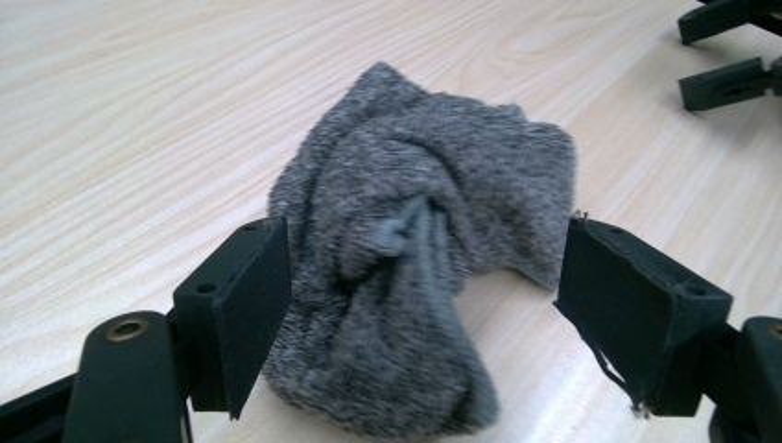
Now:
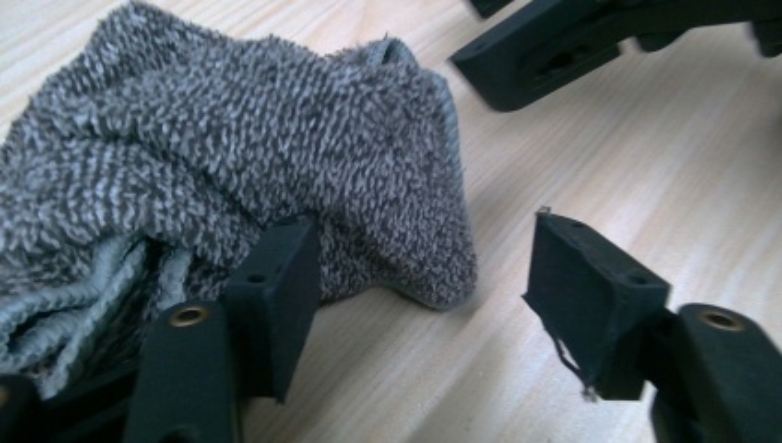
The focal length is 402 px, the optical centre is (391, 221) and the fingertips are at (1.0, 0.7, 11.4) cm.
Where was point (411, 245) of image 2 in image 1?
[552, 237]
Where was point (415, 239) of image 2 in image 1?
[555, 233]
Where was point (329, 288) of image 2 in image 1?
[483, 262]
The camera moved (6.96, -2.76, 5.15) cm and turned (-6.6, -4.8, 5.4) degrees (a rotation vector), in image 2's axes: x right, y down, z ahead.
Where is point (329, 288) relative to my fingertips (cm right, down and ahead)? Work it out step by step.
In image 1: (483, 262)
Lens distortion: small
Corrected for the turn = (483, 262) rotated by (6.6, 4.8, -5.4) degrees = (520, 205)
Disparity in x = 520 - 329 = 191 px
Pixels from centre = 520 - 391 = 129 px
Depth = (focal length · move right - pixels from centre · move ahead) / disparity = (402 · 6.96 - 129 · 5.15) / 191 = (2797.92 - 664.35) / 191 = 2133.57 / 191 = 11.2 cm
Right of the camera = (x - centre x) · depth / focal length = (329 - 391) · 11.2 / 402 = -1.7 cm
Down from the camera = (y - centre y) · depth / focal length = (288 - 221) · 11.2 / 402 = 1.9 cm
From the fingertips = (right, down, depth) - fingertips = (-1.7, 1.9, 11.2) - (1.0, 0.7, 11.4) = (-2.7, 1.2, -0.2) cm
Between the fingers? maybe
